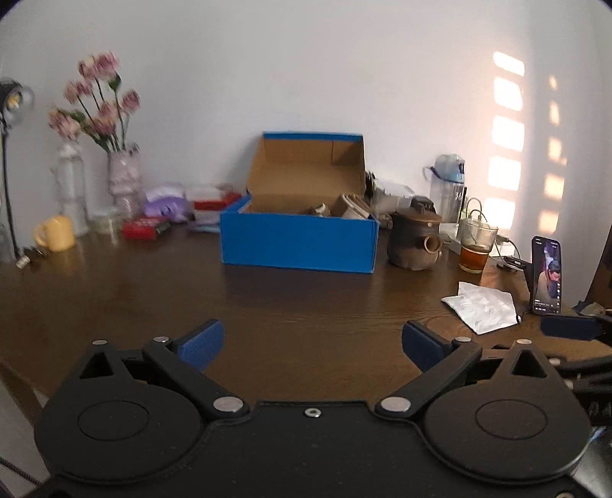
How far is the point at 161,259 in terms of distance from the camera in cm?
53.0

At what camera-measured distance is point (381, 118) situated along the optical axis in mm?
756

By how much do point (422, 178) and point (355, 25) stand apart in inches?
20.54

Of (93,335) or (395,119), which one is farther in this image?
(395,119)

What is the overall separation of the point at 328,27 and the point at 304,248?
681mm

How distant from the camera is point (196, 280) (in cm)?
46.0

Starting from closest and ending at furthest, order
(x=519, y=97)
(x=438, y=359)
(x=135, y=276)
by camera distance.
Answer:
1. (x=438, y=359)
2. (x=135, y=276)
3. (x=519, y=97)

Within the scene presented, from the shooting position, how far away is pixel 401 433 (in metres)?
0.05

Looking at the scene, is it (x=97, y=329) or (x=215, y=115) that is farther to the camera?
(x=215, y=115)

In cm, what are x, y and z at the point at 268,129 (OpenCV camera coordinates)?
(-12.5, -37.0, 78.9)

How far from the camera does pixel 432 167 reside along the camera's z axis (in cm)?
79.8

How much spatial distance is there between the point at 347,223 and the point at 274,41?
637 mm

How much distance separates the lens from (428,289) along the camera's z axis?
46.3 centimetres

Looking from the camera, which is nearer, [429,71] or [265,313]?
[265,313]

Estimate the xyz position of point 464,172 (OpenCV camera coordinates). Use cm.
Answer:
(49.2, -25.8, 78.9)

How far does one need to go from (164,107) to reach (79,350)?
0.81m

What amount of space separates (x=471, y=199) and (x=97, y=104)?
1.22 m

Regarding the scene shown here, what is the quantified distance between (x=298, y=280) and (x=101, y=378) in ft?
1.39

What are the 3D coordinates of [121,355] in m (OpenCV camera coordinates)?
(-0.068, 0.037, 0.082)

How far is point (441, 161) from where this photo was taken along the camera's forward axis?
780 millimetres

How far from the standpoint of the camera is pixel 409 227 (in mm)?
510

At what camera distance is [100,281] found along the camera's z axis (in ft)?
1.39

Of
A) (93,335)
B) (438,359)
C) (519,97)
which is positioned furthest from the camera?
(519,97)
